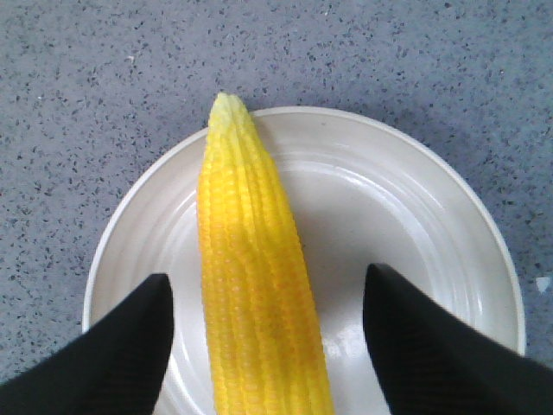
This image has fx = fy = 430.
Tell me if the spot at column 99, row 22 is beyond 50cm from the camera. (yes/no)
No
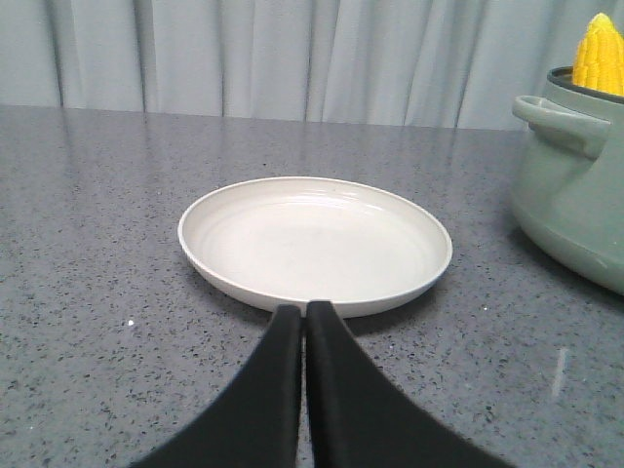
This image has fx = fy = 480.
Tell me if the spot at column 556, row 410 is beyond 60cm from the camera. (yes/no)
No
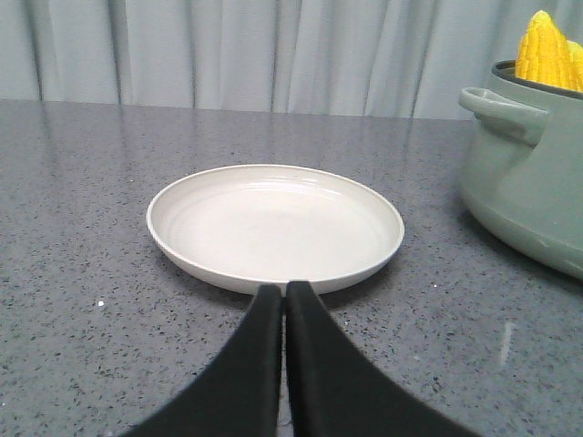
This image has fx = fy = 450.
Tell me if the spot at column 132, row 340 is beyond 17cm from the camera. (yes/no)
Yes
